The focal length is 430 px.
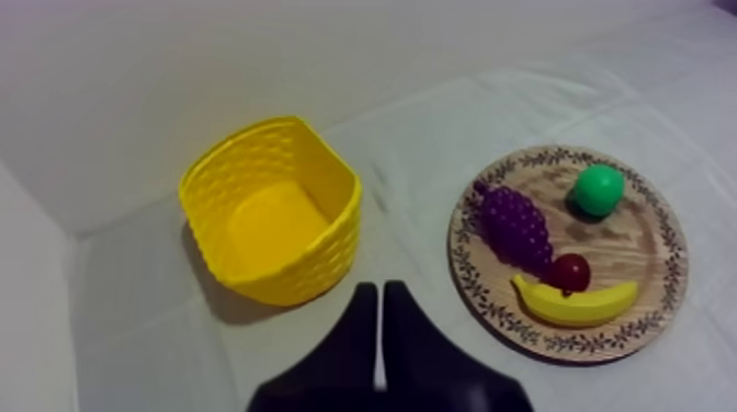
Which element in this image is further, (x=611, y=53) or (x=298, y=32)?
(x=611, y=53)

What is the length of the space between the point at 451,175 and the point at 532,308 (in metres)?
0.23

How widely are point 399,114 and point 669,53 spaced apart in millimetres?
647

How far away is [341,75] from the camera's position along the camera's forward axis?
0.65 m

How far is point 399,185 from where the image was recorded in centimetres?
60.2

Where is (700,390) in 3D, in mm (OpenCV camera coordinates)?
(383, 209, 343)

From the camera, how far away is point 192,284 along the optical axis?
0.55 meters

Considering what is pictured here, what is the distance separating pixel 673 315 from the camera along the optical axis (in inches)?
15.68

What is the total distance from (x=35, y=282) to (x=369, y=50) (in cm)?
63.6

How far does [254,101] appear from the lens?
62.3 centimetres

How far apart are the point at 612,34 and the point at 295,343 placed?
2.930 ft

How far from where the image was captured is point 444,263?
515mm

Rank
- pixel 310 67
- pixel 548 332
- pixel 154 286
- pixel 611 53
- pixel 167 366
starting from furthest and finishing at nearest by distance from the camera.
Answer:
pixel 611 53 > pixel 310 67 > pixel 154 286 > pixel 167 366 > pixel 548 332

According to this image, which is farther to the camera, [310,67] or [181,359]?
[310,67]

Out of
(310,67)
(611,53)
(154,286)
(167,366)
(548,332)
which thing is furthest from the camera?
(611,53)

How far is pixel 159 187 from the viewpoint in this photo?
65.2 cm

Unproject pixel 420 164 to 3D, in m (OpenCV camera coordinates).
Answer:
(0.077, -0.065, 0.619)

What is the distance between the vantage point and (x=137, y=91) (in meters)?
0.53

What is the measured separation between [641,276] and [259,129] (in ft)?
1.77

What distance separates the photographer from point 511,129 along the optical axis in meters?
0.64

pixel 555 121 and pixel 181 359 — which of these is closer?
pixel 181 359

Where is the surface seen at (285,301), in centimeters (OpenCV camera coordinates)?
(-9.7, 10.9, 48.5)

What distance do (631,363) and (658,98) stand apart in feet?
1.70
